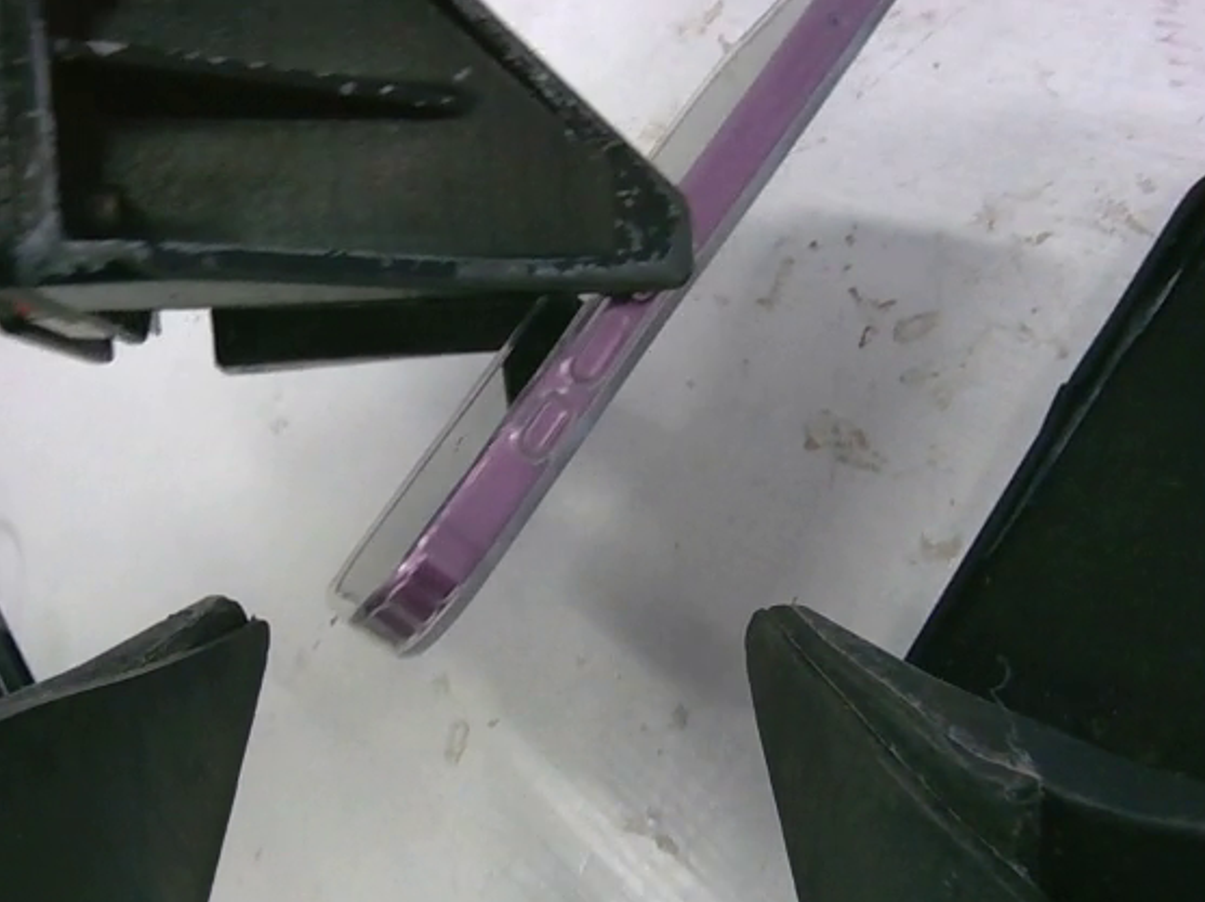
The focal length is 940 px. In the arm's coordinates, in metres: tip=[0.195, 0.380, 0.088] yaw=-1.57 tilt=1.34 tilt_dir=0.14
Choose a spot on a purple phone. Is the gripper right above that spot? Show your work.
Purple phone: at (442, 537)
Going straight down, the gripper lands at: (502, 619)
Gap right in the image ≈ 0.010 m, after correcting for the viewing angle (in raw pixels, the point is left of the landing spot)
Gap up in the image ≈ 0.002 m
Image right, in the arm's axes = (cos(yaw), sin(yaw)) = (cos(-1.57), sin(-1.57)) = (0.001, -1.000)
Image up, in the arm's axes = (-sin(yaw), cos(yaw)) = (1.000, 0.001)
Move = gap right · image right + gap up · image up = 0.010 · (0.001, -1.000) + 0.002 · (1.000, 0.001) = (0.002, -0.010) m
Target = tip + move = (0.195, 0.380) + (0.002, -0.010) = (0.197, 0.370) m
Length of the move = √(0.002² + (-0.010)²) = 0.010 m
Lined up (within 0.02 m)? 0.010 < 0.02, so yes
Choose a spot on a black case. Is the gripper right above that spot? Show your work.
Black case: at (1193, 604)
Going straight down, the gripper lands at: (502, 619)
Gap right in the image ≈ 0.097 m
Gap up in the image ≈ 0.008 m
Image right, in the arm's axes = (cos(yaw), sin(yaw)) = (cos(-1.57), sin(-1.57)) = (0.001, -1.000)
Image up, in the arm's axes = (-sin(yaw), cos(yaw)) = (1.000, 0.001)
Move = gap right · image right + gap up · image up = 0.097 · (0.001, -1.000) + 0.008 · (1.000, 0.001) = (0.008, -0.097) m
Target = tip + move = (0.195, 0.380) + (0.008, -0.097) = (0.203, 0.283) m
Length of the move = √(0.008² + (-0.097)²) = 0.097 m
Lined up (within 0.02 m)? 0.097 ≥ 0.02, so no
